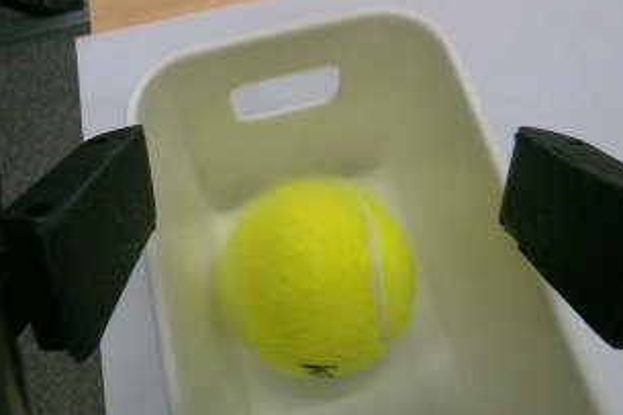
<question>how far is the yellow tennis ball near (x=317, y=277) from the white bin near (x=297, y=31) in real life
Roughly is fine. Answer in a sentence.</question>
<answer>The white bin and the yellow tennis ball sit about 8 centimeters from each other.</answer>
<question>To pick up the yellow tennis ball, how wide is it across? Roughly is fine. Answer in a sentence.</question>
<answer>A grasp on the yellow tennis ball requires a jaw opening of about 7 centimeters.</answer>
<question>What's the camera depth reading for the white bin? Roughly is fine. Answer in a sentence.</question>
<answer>Measured from the camera, the white bin is 14 centimeters away.</answer>
